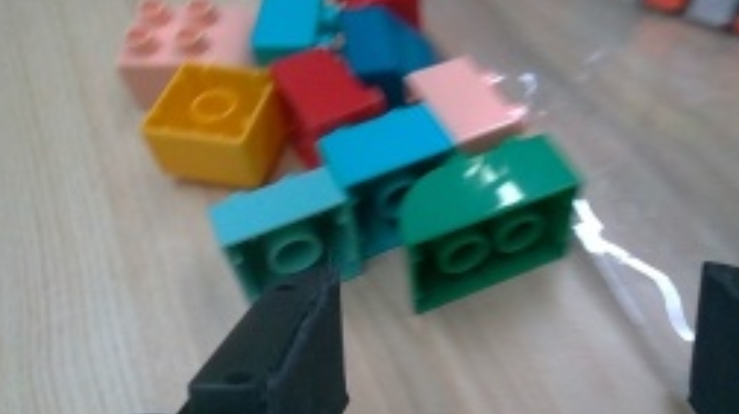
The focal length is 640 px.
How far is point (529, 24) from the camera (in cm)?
24.9
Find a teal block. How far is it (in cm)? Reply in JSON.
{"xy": [288, 242], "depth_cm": 15.8}
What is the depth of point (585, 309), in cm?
17.6
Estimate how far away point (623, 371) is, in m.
0.17
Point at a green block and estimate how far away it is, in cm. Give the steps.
Position in the image: (491, 221)
Endpoints: (406, 249), (578, 180)
Apparent size = √((578 − 406)² + (249 − 180)²) = 185 px
Actual size ≈ 4.6 cm
Depth = focal length × actual size ÷ apparent size = 640 × 4.6 ÷ 185 = 15.9 cm
